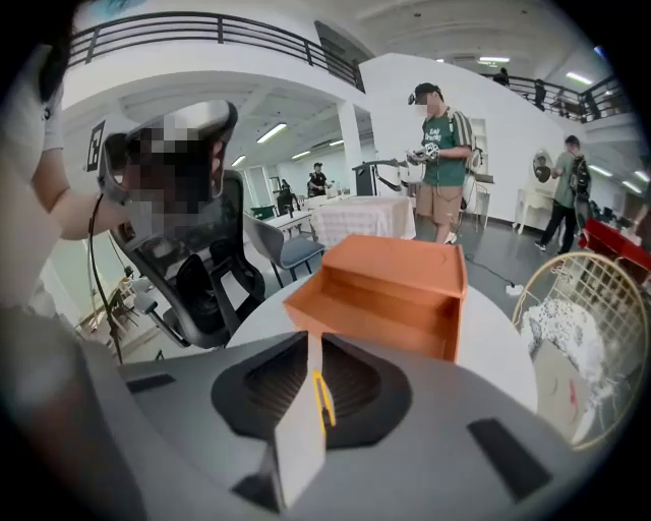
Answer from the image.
- How distant is the surface at (388, 188) from the surface at (301, 248)? Roughly is fine.
- Estimated: 1.9 m.
- Where along the depth axis is the surface at (231, 232), counting from the camera? Roughly is fine.
- Approximately 0.6 m.
- From the camera, how far is the surface at (301, 248)? Roughly is fine.
- The depth is 1.1 m.
- Looking at this photo, would you say the surface at (396, 189) is nearer to the camera than the surface at (319, 208)? True or false?
- false
